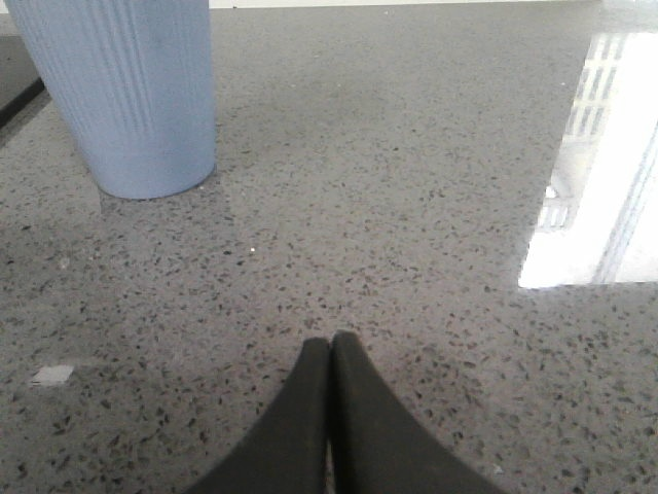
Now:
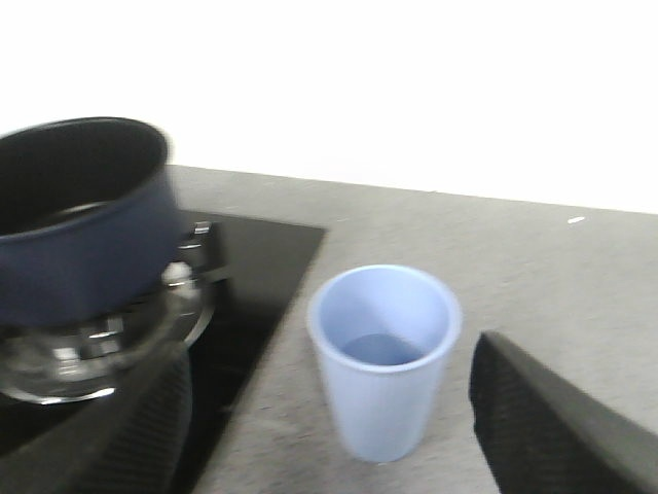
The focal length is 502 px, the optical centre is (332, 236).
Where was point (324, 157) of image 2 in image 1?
out of view
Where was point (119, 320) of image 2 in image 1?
out of view
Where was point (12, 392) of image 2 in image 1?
out of view
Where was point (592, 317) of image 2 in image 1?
[412, 65]
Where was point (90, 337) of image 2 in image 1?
out of view
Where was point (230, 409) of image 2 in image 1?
out of view
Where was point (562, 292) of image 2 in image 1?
[379, 55]
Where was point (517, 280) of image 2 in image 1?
[330, 52]
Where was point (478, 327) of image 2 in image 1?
[290, 85]
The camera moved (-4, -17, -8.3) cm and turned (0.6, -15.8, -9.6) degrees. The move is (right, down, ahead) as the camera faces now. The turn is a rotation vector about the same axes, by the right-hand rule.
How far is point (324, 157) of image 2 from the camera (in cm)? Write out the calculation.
In image 1: out of view, so can't triangulate
Depth ≈ 60.6 cm
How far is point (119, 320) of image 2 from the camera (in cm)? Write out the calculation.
In image 1: out of view, so can't triangulate
Depth ≈ 38.2 cm
